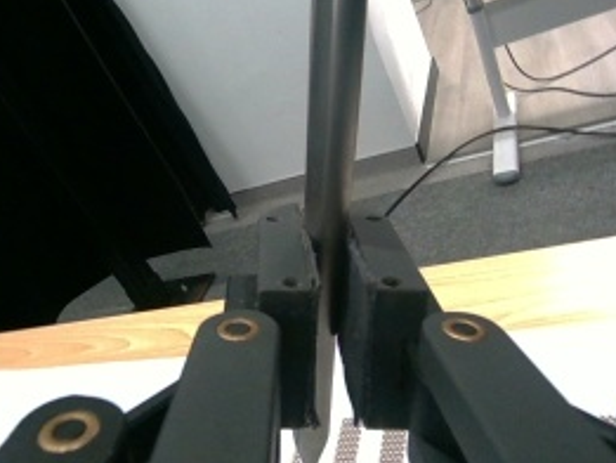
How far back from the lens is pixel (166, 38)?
1.705 meters
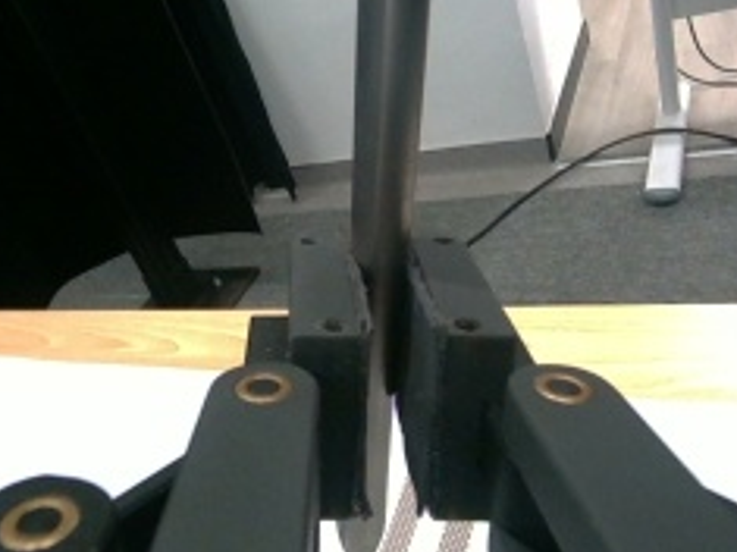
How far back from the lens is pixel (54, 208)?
1.544 meters
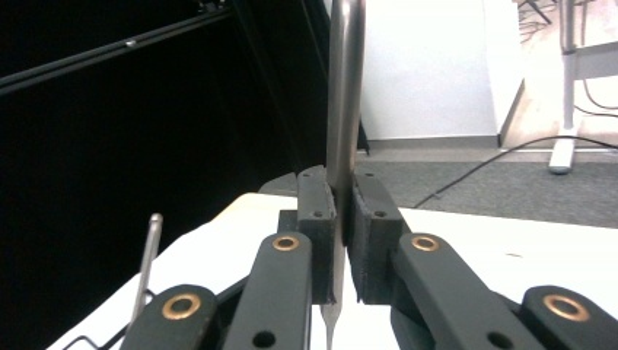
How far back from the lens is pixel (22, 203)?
0.980 meters
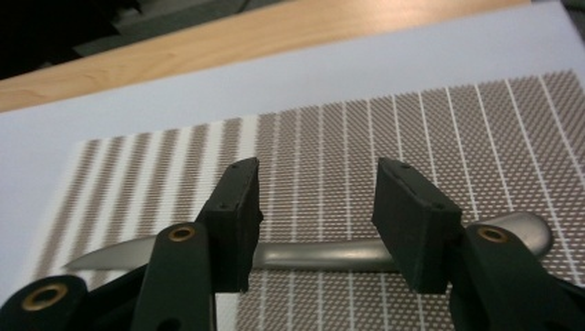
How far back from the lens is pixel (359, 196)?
0.139 meters
